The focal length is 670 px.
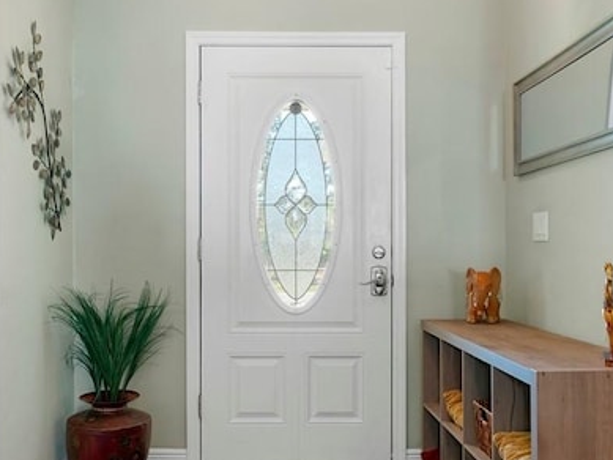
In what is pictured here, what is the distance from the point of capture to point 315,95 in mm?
3249

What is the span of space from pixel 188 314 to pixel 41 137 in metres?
1.03

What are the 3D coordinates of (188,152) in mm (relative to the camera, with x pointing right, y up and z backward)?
(-569, 373, -3210)

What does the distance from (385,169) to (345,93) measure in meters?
0.41

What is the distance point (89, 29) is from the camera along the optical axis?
3.22 metres

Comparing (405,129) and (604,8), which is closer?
(604,8)

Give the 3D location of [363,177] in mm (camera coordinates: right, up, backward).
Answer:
(271, 253, -3240)

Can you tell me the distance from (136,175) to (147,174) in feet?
0.18

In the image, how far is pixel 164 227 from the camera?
10.5 ft

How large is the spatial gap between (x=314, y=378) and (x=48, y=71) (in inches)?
72.6

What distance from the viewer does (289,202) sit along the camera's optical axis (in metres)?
3.24

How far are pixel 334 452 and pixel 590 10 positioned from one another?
2.18 meters

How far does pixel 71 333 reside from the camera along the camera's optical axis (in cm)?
309

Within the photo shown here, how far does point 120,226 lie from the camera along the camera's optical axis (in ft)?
10.5

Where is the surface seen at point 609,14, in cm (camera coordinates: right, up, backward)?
(99, 70, -224)

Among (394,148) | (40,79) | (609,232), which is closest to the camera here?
(609,232)

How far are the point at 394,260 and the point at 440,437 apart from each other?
84 centimetres

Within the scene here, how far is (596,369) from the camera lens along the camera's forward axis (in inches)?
69.7

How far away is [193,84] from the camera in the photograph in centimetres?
322

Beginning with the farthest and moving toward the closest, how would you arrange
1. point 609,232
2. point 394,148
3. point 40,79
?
point 394,148
point 40,79
point 609,232

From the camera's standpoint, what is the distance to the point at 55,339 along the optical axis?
2.91m

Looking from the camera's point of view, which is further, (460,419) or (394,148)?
(394,148)
